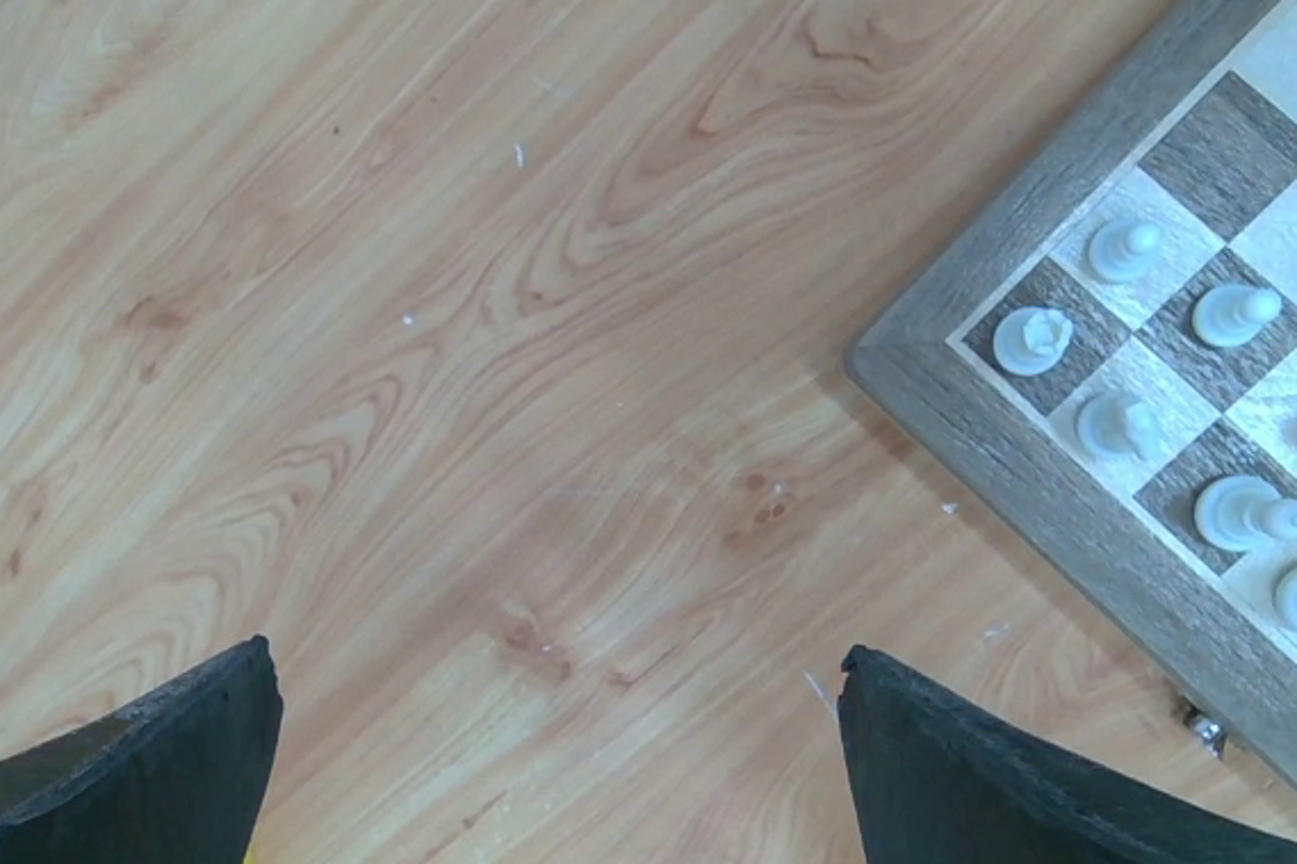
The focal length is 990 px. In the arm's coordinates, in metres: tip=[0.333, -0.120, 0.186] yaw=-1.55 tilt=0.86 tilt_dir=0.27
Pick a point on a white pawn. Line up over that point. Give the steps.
White pawn: pixel (1243, 514)
Spot straight below the gripper: (707, 571)
Gap right in the image ~ 0.139 m
Gap up in the image ~ 0.023 m
Image right, in the arm's axes = (cos(yaw), sin(yaw)) = (cos(-1.55), sin(-1.55)) = (0.021, -1.000)
Image up, in the arm's axes = (-sin(yaw), cos(yaw)) = (1.000, 0.021)
Move = gap right * image right + gap up * image up = 0.139 * (0.021, -1.000) + 0.023 * (1.000, 0.021) = (0.026, -0.139) m
New position = tip + move = (0.333, -0.120) + (0.026, -0.139) = (0.359, -0.259) m
Length of the move = sqrt(0.026**2 + (-0.139)**2) = 0.141 m
Lined up to begin with (within 0.02 m)? 0.141 >= 0.02, so no
